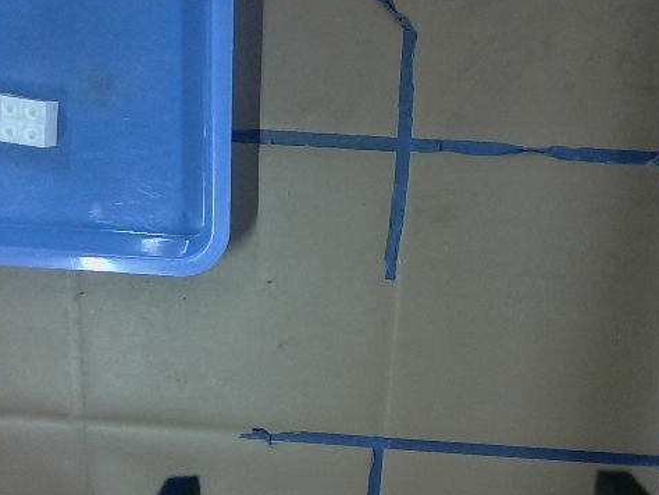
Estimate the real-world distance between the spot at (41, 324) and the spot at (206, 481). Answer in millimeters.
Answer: Close to 186 mm.
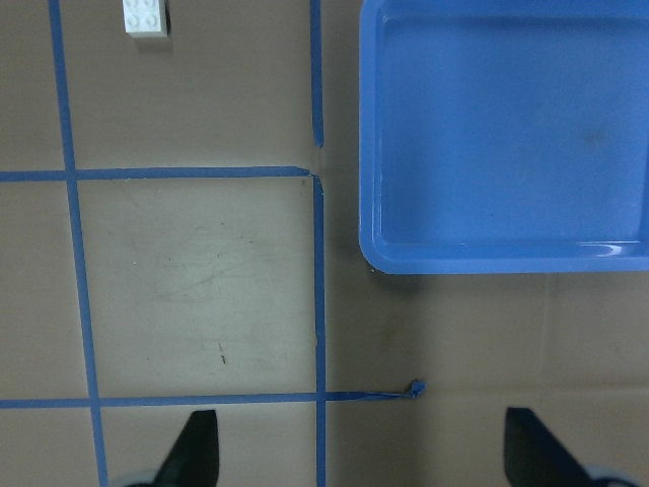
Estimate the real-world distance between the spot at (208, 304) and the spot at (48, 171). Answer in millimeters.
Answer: Close to 202 mm.
